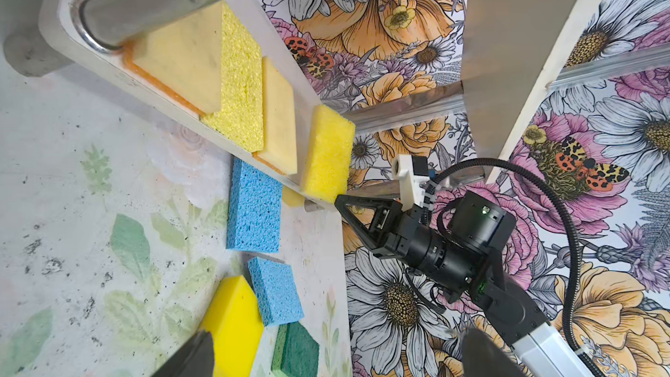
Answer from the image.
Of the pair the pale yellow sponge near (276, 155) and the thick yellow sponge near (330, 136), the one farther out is the thick yellow sponge.
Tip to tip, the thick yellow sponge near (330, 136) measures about 12.3 cm.
